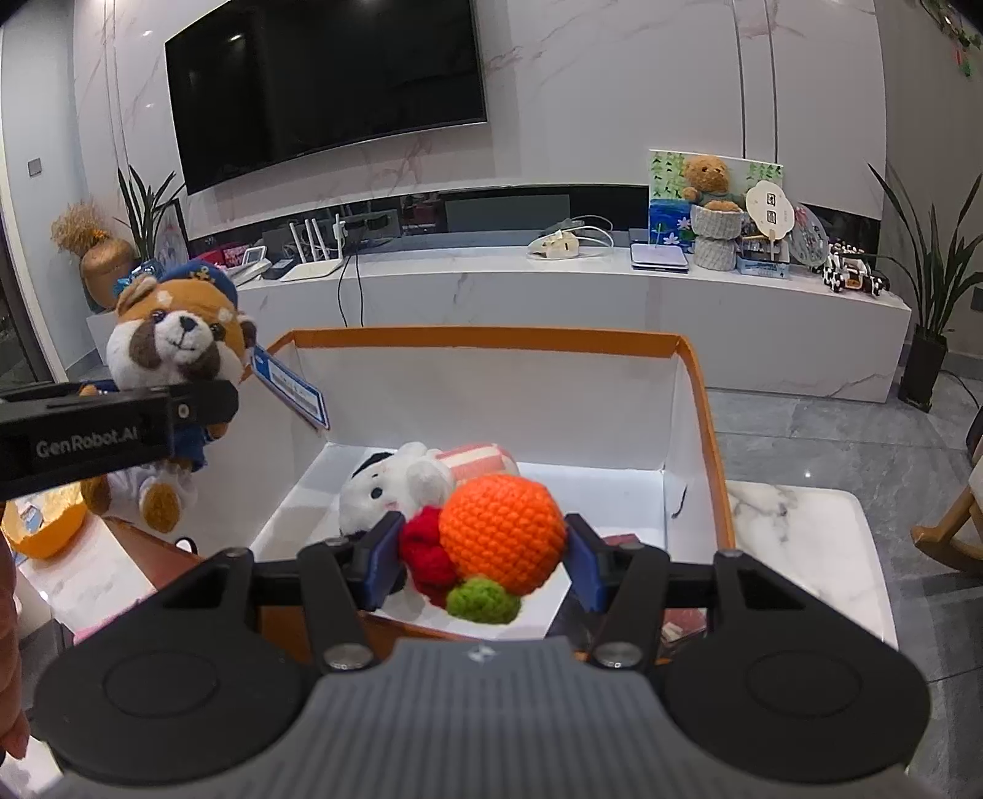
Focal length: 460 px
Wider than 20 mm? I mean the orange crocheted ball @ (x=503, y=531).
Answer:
yes
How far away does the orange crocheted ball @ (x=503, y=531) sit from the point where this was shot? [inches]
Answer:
4.6 in
